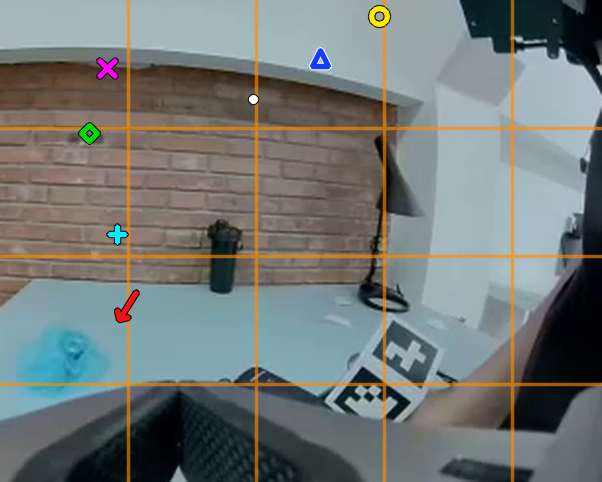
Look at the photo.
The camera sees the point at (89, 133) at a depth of 26.1 in.
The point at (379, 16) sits 36.3 in from the camera.
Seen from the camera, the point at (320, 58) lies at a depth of 32.8 in.
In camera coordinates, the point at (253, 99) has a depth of 35.2 in.
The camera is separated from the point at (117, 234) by 29.4 in.
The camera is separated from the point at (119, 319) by 22.0 in.
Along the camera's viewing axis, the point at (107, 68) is 25.9 in out.
